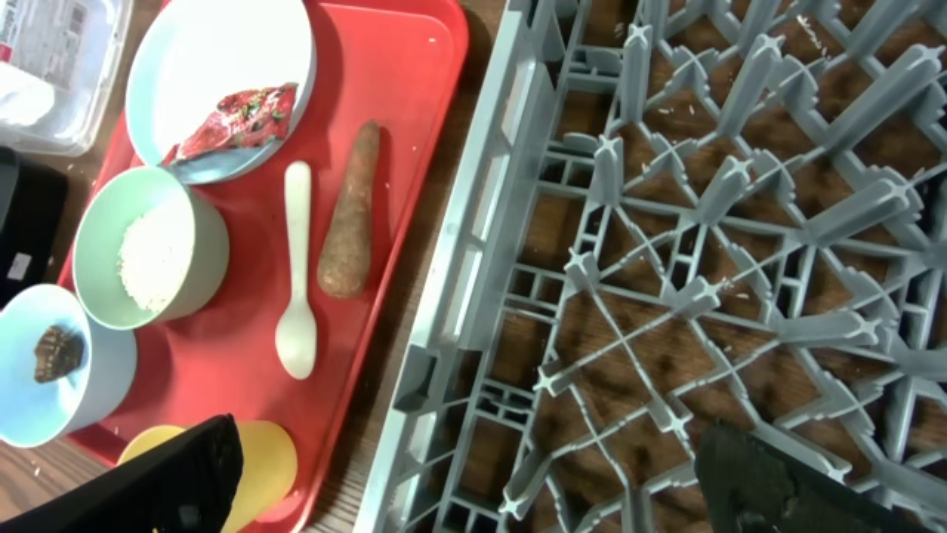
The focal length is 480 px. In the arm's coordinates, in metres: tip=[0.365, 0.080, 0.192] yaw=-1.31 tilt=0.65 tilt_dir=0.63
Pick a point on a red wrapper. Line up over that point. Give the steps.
Red wrapper: at (247, 123)
Going straight down, the gripper lands at: (548, 388)
Gap right in the picture ≈ -0.222 m
Gap up in the picture ≈ 0.181 m
Picture right, in the arm's axes = (cos(yaw), sin(yaw)) = (cos(-1.31), sin(-1.31)) = (0.258, -0.966)
Picture up, in the arm's axes = (-sin(yaw), cos(yaw)) = (0.966, 0.258)
Move = gap right × picture right + gap up × picture up = -0.222 × (0.258, -0.966) + 0.181 × (0.966, 0.258) = (0.118, 0.261) m
New position = tip + move = (0.365, 0.080) + (0.118, 0.261) = (0.483, 0.341) m
Distance to move = √(0.118² + 0.261²) = 0.286 m
Lined up to begin with (within 0.02 m)? 0.286 ≥ 0.02, so no
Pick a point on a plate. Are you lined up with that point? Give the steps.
Plate: at (225, 46)
Going straight down, the gripper lands at: (548, 388)
Gap right in the picture ≈ -0.271 m
Gap up in the picture ≈ 0.267 m
Picture right, in the arm's axes = (cos(yaw), sin(yaw)) = (cos(-1.31), sin(-1.31)) = (0.258, -0.966)
Picture up, in the arm's axes = (-sin(yaw), cos(yaw)) = (0.966, 0.258)
Move = gap right × picture right + gap up × picture up = -0.271 × (0.258, -0.966) + 0.267 × (0.966, 0.258) = (0.188, 0.331) m
New position = tip + move = (0.365, 0.080) + (0.188, 0.331) = (0.553, 0.411) m
Distance to move = √(0.188² + 0.331²) = 0.381 m
Lined up (within 0.02 m)? 0.381 ≥ 0.02, so no
